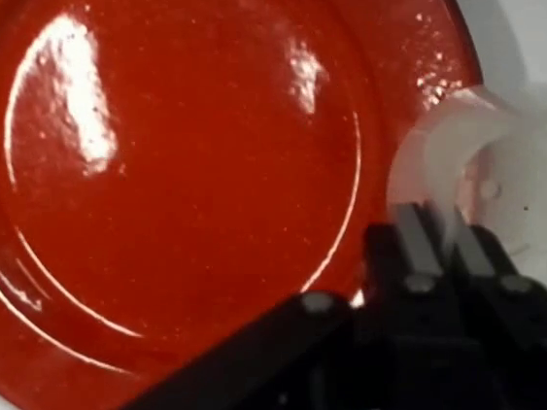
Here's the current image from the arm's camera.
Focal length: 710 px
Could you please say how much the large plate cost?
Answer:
I'm sorry, but I can't tell the plate's price from the photo.
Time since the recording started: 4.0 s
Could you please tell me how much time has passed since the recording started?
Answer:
4.0 s
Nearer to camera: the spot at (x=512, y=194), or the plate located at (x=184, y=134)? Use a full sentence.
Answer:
Of the spot at (x=512, y=194) and the plate located at (x=184, y=134), the camera is closer to the spot at (x=512, y=194).
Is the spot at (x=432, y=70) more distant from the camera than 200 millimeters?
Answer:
Yes.
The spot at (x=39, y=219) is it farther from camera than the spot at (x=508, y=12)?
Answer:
Yes.
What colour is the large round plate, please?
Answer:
Red
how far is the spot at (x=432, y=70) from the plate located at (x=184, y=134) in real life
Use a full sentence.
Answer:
The segment joining the plate located at (x=184, y=134) and the spot at (x=432, y=70) has a length of 108 millimeters.
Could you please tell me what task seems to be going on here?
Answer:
Handling a translucent item with a gripper
